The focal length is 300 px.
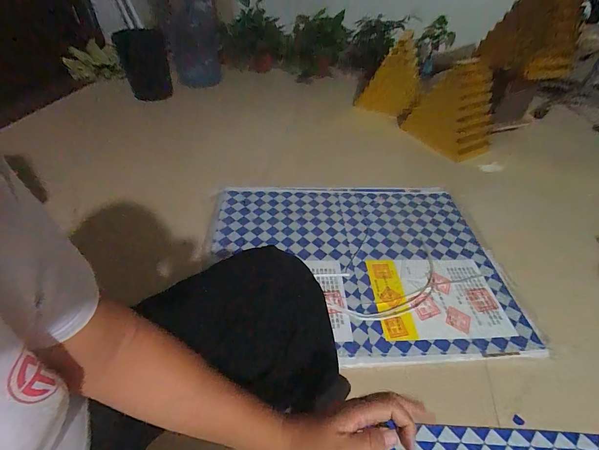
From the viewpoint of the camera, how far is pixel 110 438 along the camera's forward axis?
22.94 inches

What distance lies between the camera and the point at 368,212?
1.142 m

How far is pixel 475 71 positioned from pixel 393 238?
81.6 cm

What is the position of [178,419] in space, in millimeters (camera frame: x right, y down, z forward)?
(-123, 197, 307)

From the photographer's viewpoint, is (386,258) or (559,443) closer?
(559,443)

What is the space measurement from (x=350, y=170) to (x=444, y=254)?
2.338ft

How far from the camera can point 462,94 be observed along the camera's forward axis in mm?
1345

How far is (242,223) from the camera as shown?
3.483 ft

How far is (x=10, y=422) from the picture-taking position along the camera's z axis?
0.650ft

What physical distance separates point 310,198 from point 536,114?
1.268m

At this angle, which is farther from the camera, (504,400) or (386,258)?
(386,258)

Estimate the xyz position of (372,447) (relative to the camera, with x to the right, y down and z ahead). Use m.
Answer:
(0.072, 0.218, 0.298)

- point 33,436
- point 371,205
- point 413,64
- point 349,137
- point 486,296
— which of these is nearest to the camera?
point 33,436

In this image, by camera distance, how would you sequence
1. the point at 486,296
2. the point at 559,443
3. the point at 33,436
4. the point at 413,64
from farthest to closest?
the point at 413,64, the point at 486,296, the point at 559,443, the point at 33,436

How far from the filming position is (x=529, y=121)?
1.522 m

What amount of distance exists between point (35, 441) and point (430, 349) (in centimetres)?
79.0

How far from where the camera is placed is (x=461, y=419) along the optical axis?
68.2cm

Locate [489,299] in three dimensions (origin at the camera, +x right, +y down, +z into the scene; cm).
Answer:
(56.3, 21.9, 89.7)

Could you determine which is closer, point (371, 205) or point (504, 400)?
point (504, 400)

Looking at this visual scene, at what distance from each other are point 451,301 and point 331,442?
0.720m

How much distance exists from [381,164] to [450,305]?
0.901m

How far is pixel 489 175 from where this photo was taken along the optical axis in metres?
1.501

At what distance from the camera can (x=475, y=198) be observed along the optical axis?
1.557 meters
